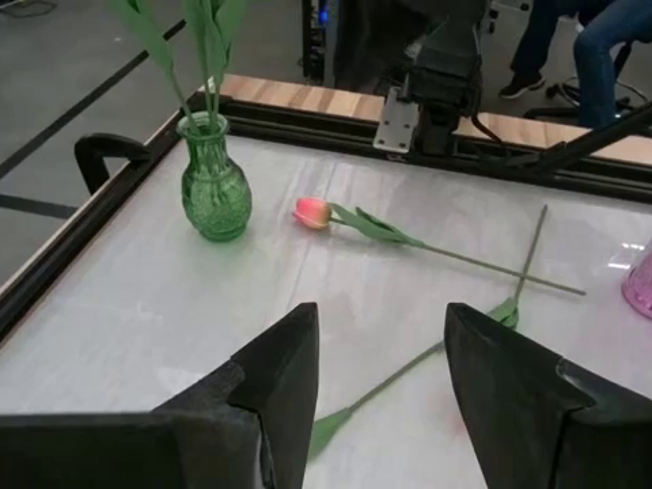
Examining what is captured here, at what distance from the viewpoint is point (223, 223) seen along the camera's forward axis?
0.479m

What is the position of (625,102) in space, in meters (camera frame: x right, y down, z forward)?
(1.722, -0.817, 2.451)

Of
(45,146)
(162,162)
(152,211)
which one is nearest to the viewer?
(152,211)

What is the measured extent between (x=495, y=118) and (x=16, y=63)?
3124 mm

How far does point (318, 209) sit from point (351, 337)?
0.159m

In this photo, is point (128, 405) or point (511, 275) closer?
point (128, 405)

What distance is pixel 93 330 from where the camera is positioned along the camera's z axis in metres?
0.417

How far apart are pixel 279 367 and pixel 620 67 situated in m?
2.721

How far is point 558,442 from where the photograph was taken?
5.9 cm

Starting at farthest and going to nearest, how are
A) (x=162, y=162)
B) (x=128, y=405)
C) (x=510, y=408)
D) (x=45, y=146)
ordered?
(x=45, y=146)
(x=162, y=162)
(x=128, y=405)
(x=510, y=408)

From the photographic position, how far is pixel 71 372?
15.25 inches

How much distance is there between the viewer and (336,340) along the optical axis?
416 millimetres

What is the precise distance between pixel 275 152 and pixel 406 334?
0.336 metres

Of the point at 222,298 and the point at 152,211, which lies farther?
the point at 152,211

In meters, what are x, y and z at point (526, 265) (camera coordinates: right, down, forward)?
(0.226, 0.024, 0.487)

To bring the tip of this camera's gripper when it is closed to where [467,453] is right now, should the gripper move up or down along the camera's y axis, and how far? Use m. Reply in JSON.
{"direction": "down", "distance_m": 0.147}

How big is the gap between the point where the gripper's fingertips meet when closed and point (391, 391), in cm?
29.6

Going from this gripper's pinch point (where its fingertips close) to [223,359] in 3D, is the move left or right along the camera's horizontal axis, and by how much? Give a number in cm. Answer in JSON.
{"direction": "left", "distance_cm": 10.7}

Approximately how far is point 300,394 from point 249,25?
3702 millimetres

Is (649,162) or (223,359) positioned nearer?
(223,359)

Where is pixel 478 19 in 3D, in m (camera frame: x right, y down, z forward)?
(0.172, -0.254, 0.490)

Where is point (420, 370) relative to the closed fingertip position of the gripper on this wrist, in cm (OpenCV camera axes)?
(7.2, 9.4, 28.7)

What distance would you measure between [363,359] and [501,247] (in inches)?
8.85

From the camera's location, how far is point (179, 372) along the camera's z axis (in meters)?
0.390

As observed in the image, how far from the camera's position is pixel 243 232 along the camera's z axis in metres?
0.515

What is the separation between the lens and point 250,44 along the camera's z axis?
3.091 m

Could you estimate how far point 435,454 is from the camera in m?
0.344
